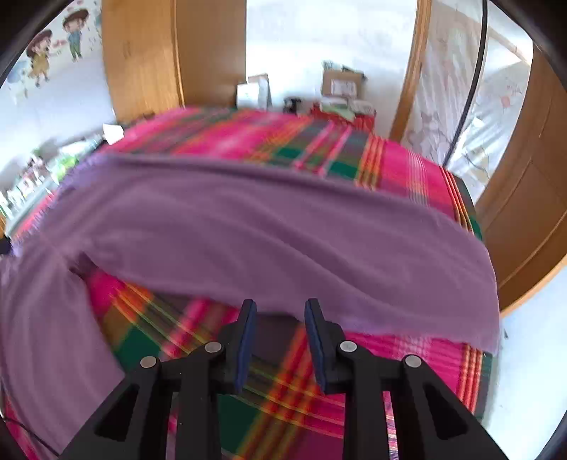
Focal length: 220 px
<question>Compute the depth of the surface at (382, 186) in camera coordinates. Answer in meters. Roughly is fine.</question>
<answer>approx. 0.21 m</answer>
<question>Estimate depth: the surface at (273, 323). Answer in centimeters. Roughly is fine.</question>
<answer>approx. 13 cm</answer>
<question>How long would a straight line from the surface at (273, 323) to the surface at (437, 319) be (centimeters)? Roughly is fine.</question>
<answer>approx. 12 cm</answer>
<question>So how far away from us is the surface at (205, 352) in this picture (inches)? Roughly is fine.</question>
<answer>approx. 3 in</answer>
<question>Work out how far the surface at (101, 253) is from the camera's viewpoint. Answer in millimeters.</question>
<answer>approx. 145 mm</answer>
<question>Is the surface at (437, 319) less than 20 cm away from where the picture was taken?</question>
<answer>yes</answer>
